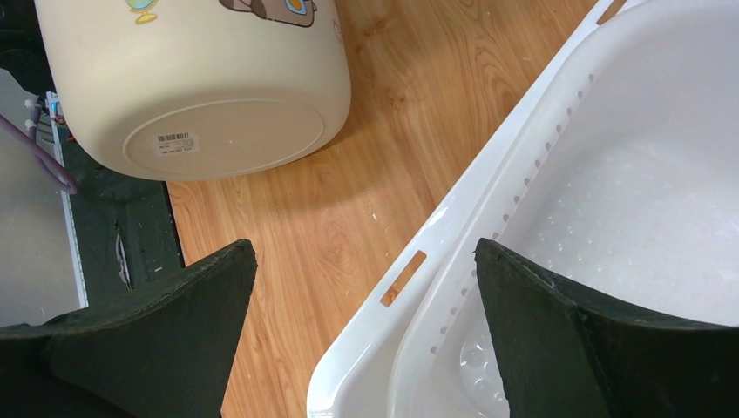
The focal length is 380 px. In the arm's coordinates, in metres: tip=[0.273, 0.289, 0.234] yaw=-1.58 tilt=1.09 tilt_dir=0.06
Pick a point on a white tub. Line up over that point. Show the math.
White tub: pixel (488, 226)
Going straight down, the gripper lands at: (391, 270)
Error right in the image ~ 0.065 m
Error up in the image ~ 0.018 m
Image right, in the arm's axes = (cos(yaw), sin(yaw)) = (cos(-1.58), sin(-1.58)) = (-0.009, -1.000)
Image up, in the arm's axes = (-sin(yaw), cos(yaw)) = (1.000, -0.009)
Move = error right * image right + error up * image up = 0.065 * (-0.009, -1.000) + 0.018 * (1.000, -0.009) = (0.017, -0.065) m
Goal = tip + move = (0.273, 0.289) + (0.017, -0.065) = (0.290, 0.224) m
Length of the move = sqrt(0.017**2 + (-0.065)**2) = 0.067 m
Lined up before moving (within 0.02 m)? 0.067 >= 0.02, so no
